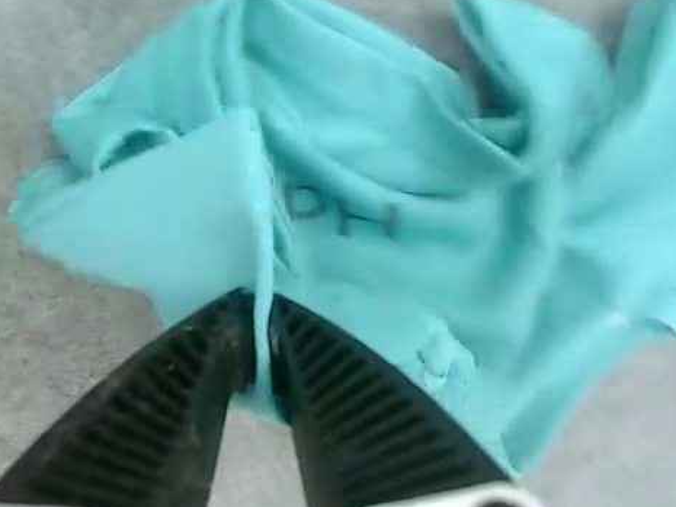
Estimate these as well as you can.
**Length of the straight line joining the spot at pixel (266, 53) and the spot at pixel (103, 506) (m)? A rough figure will do.**
0.12

**Length of the straight line joining the spot at pixel (298, 111) and the spot at pixel (92, 323) (m)? A rough figure will do.**
0.11

**Length of the straight line joining the spot at pixel (134, 31) and the spot at pixel (323, 118) (m)? A rough figure will do.**
0.05

**Depth of the spot at pixel (266, 53) from the viewer (m)? A rough figure will do.**
0.16

